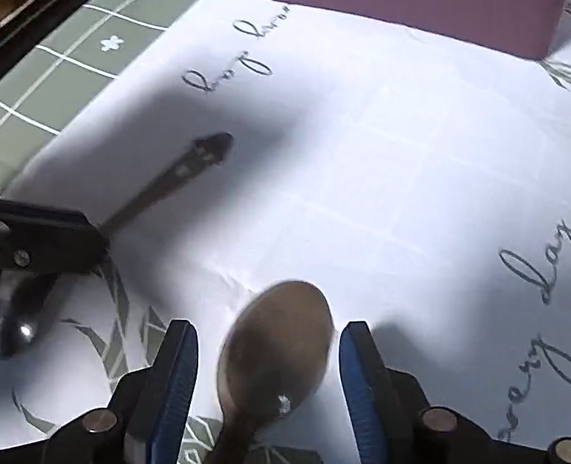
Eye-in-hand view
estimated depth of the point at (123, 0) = 28 cm
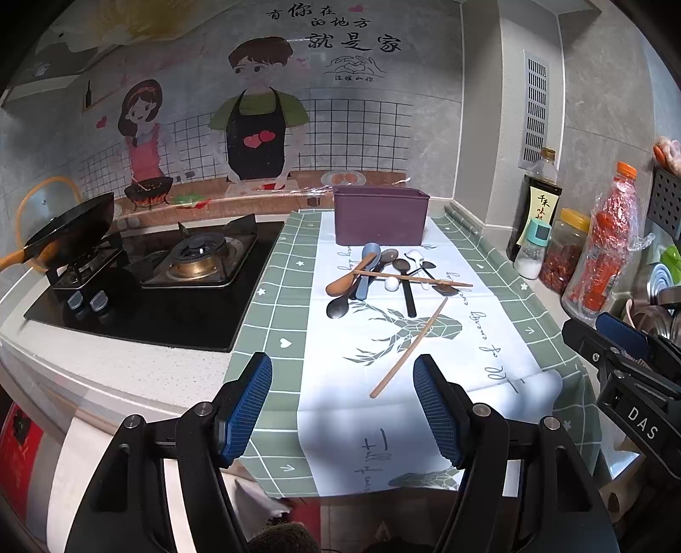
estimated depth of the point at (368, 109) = 54 cm
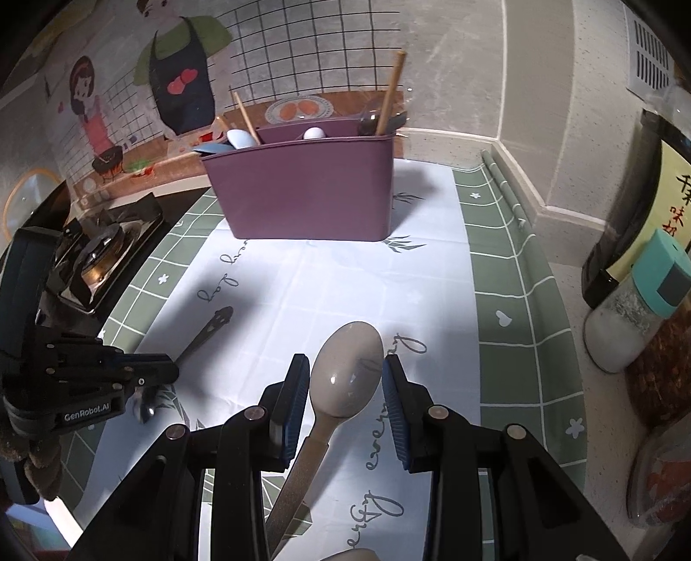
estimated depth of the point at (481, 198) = 30 cm
